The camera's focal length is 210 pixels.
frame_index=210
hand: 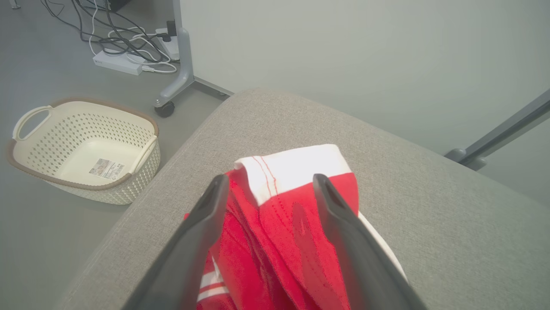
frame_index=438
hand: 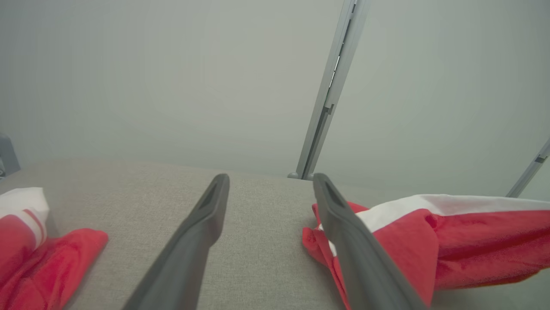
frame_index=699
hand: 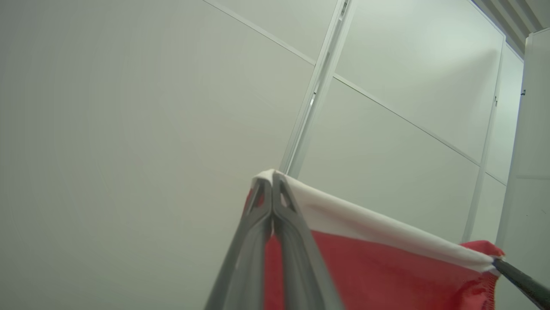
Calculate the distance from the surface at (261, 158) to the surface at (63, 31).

About 60.9 centimeters

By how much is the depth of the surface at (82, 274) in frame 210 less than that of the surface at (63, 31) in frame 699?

30.6 centimeters

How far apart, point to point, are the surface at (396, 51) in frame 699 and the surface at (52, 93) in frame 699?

About 109.8 centimeters

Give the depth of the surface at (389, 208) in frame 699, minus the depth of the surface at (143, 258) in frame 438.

60.5 centimeters

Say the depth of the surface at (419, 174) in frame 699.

About 86.8 centimeters

